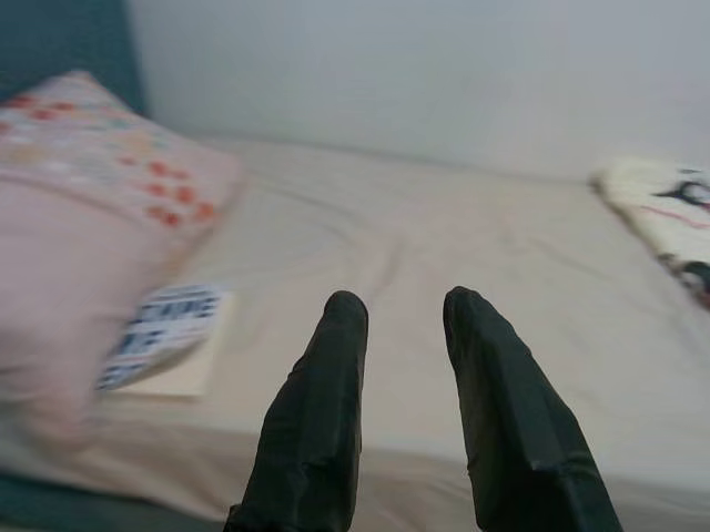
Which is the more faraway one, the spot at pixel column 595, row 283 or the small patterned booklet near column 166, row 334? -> the spot at pixel column 595, row 283
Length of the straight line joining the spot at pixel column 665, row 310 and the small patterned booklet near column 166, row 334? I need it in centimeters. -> around 83.0 cm
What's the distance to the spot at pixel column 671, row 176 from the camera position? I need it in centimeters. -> around 110.5 cm
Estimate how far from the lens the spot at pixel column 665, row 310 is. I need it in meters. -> around 0.795 m
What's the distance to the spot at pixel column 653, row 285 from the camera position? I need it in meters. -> around 0.851 m
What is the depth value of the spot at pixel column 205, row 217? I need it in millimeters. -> around 837 mm
